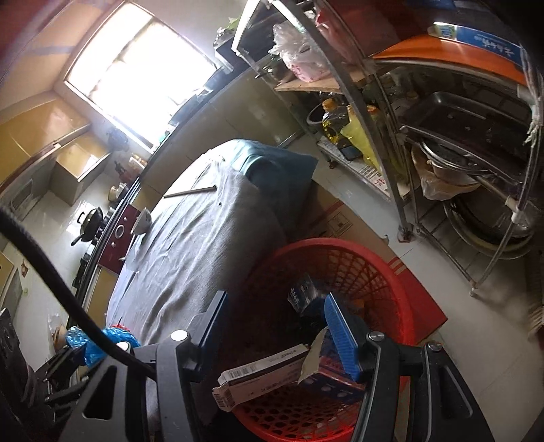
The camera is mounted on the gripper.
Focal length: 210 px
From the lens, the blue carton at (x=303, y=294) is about 255 mm away.
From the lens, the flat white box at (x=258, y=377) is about 196 mm away.
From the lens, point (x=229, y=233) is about 260 mm away.
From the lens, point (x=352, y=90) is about 328 mm away.
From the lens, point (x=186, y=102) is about 1294 mm away.
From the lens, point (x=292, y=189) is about 427 mm away.
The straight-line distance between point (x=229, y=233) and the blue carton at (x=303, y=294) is 120 mm.
